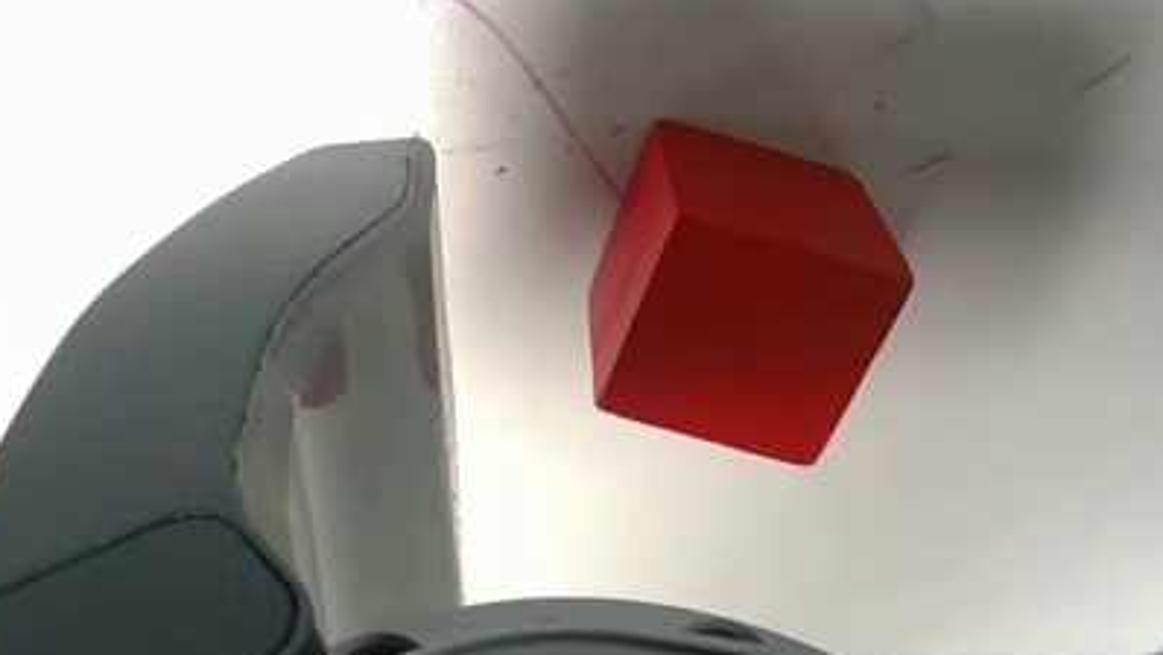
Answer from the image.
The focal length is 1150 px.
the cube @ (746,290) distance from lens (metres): 0.182
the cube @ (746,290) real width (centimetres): 5.1
